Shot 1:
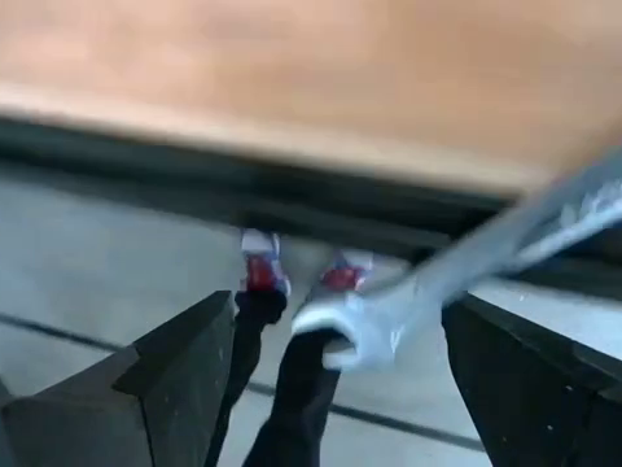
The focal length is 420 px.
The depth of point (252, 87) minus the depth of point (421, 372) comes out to -1.259 m.
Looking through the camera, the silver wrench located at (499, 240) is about 0.084 m away.
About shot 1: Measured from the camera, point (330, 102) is 0.076 m away.
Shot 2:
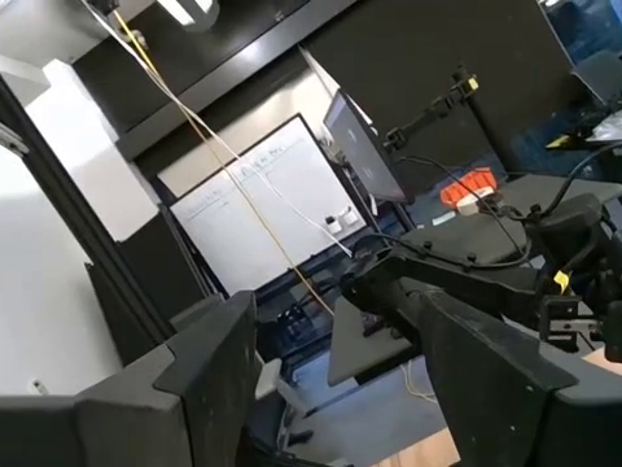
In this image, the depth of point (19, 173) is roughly 2.810 m.
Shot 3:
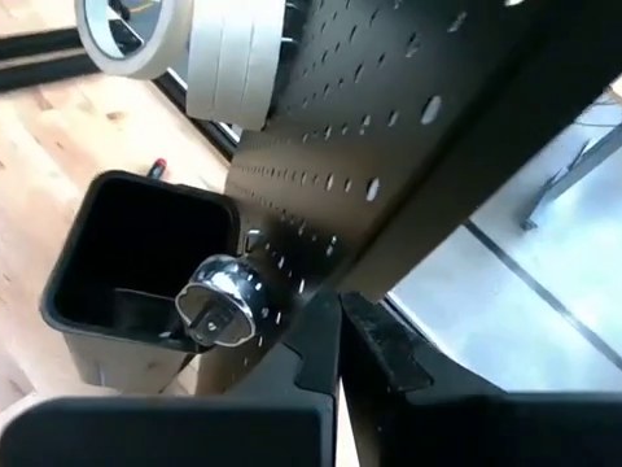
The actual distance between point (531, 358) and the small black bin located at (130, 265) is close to 1.781 m.
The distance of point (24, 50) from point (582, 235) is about 2.644 m.
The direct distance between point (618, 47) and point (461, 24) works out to 0.034 m.
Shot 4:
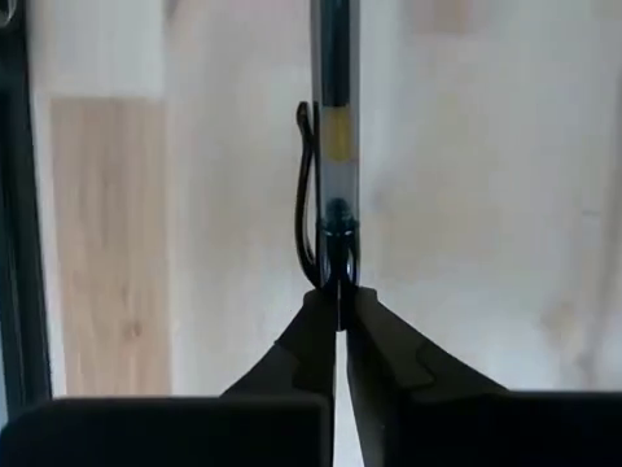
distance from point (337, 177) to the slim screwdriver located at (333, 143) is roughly 0.008 m
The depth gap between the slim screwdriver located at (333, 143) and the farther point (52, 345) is 0.075 m.
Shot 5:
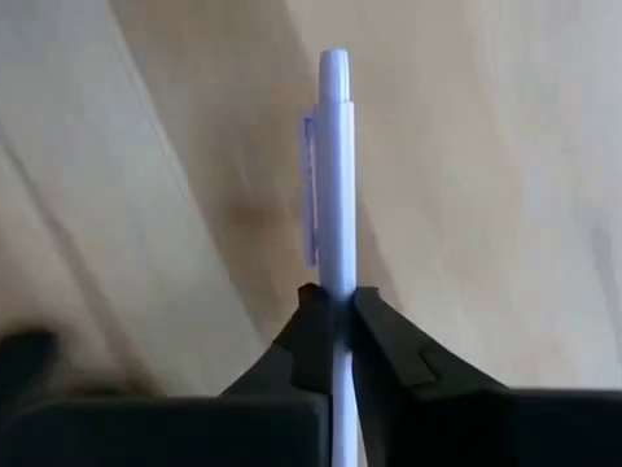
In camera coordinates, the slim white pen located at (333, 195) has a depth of 0.096 m.
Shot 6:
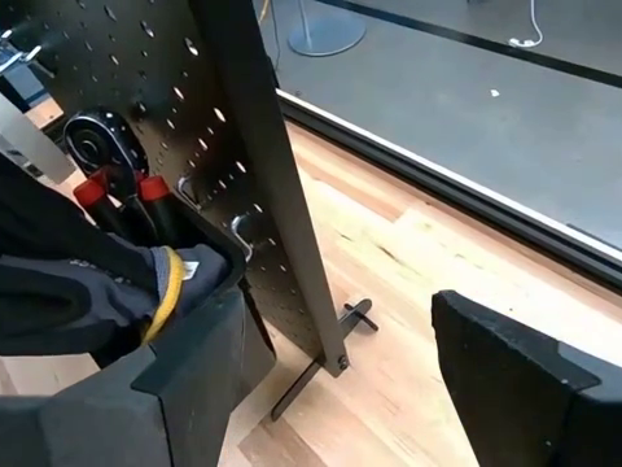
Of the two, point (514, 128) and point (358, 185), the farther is point (514, 128).
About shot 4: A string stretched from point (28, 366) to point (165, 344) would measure 0.060 m.
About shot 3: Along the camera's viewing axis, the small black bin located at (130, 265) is 0.323 m out.
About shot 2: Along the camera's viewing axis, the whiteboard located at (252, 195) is 2.869 m out.
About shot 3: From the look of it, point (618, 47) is 0.069 m from the camera.
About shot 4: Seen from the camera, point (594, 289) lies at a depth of 0.170 m.
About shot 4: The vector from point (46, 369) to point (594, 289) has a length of 0.229 m.
